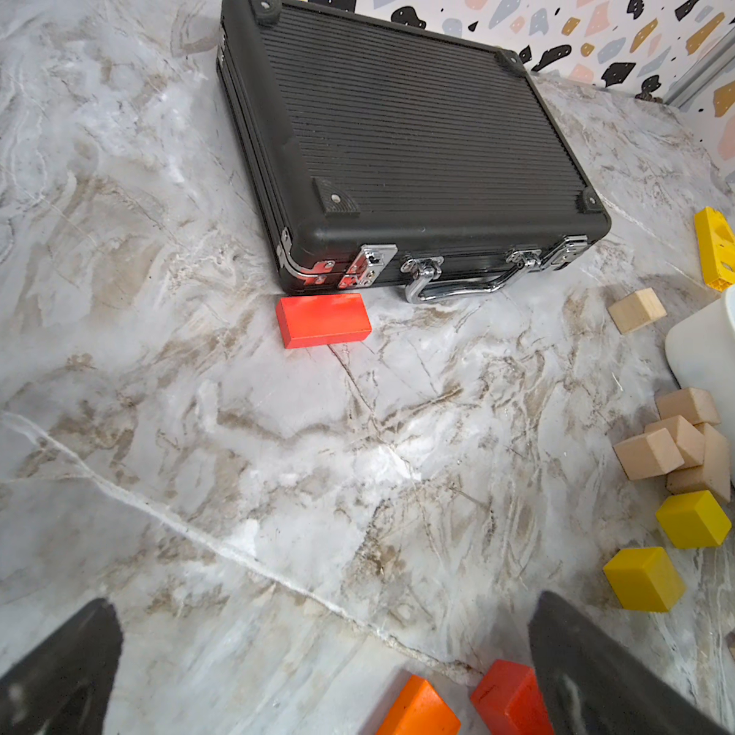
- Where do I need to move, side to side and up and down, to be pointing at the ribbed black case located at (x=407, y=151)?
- 58 millimetres to the right, 92 millimetres up.
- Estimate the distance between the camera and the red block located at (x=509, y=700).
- Roughly 218 millimetres.
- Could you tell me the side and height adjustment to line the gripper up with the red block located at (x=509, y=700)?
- 97 millimetres to the right, 151 millimetres down.
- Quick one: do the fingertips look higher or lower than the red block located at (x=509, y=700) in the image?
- Higher.
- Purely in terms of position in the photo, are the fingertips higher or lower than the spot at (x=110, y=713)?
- Higher.
